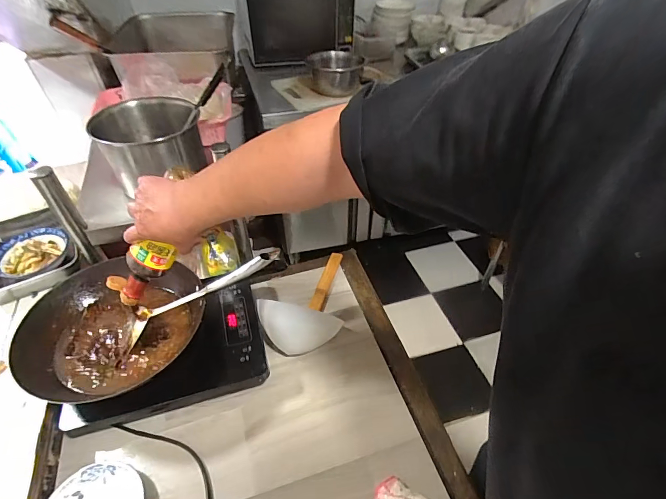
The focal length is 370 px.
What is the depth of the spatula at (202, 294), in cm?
65.3
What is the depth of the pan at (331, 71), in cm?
129.0
